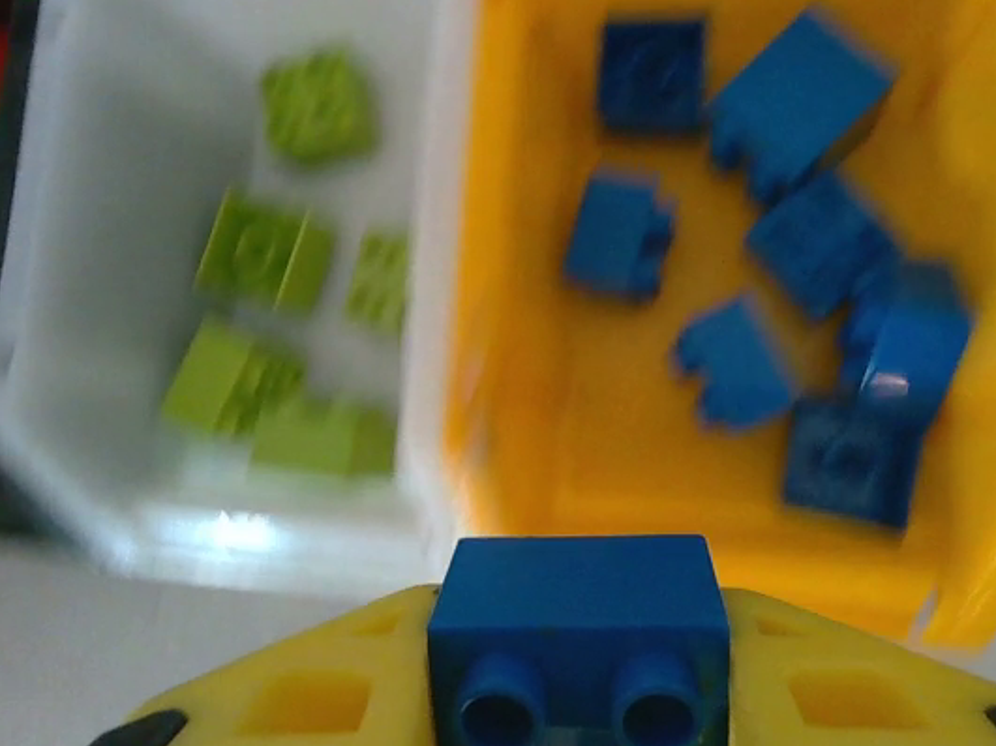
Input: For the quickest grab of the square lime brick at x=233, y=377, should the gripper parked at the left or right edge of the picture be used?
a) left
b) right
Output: a
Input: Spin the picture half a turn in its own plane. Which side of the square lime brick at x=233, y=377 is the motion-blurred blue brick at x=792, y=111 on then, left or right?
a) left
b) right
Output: a
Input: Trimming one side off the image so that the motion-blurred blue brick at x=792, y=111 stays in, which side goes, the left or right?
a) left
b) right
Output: a
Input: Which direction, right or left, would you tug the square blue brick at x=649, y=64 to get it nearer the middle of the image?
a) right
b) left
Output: b
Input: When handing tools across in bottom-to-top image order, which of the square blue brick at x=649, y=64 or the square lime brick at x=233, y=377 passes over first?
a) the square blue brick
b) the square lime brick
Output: b
